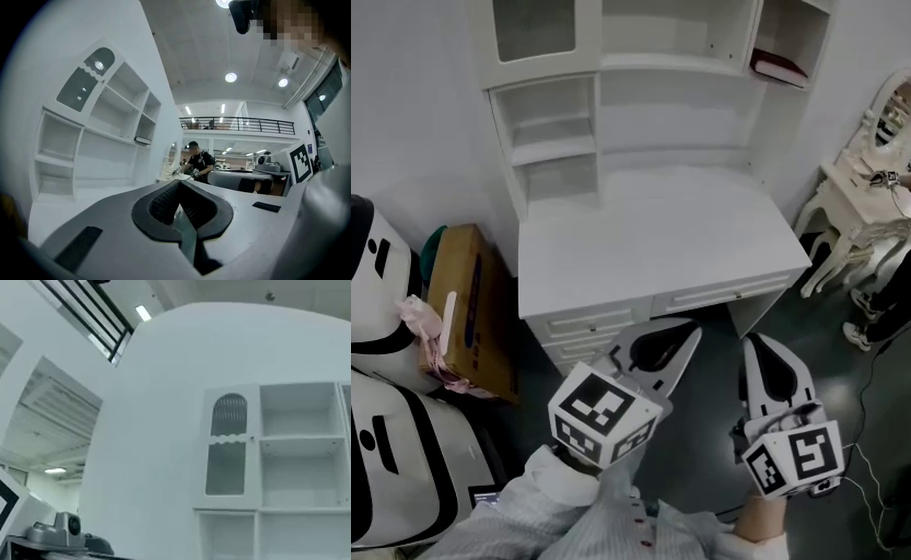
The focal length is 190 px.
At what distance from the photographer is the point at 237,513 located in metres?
0.664

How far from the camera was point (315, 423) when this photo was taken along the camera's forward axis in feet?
2.884

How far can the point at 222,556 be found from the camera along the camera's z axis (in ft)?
2.545

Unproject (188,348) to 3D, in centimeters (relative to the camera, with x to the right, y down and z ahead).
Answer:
(8.8, -65.2, 181.1)

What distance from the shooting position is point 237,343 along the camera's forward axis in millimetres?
1531

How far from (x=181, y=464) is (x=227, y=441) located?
0.451 metres

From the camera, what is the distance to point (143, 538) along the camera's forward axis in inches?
43.57

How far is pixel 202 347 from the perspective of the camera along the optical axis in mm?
1713

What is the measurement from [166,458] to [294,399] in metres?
0.882

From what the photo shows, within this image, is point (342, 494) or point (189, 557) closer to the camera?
point (342, 494)

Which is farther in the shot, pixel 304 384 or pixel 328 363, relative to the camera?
pixel 328 363

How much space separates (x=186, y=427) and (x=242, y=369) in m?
0.572

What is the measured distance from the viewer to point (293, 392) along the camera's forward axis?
88.1 centimetres

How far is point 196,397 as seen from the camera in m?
1.420

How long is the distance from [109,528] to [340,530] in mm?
1537

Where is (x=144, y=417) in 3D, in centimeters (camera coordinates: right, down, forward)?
(-24.5, -1.7, 160.7)

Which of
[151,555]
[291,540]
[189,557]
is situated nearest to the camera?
[291,540]

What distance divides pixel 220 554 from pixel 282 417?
0.864 meters

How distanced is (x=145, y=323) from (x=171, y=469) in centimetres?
220.2

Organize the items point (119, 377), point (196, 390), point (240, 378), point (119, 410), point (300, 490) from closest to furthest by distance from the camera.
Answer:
point (300, 490)
point (240, 378)
point (196, 390)
point (119, 410)
point (119, 377)

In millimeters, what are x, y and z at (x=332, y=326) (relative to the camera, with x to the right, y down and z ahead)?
(1163, -890, 1206)

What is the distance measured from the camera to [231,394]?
974mm

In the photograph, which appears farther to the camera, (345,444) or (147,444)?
(147,444)
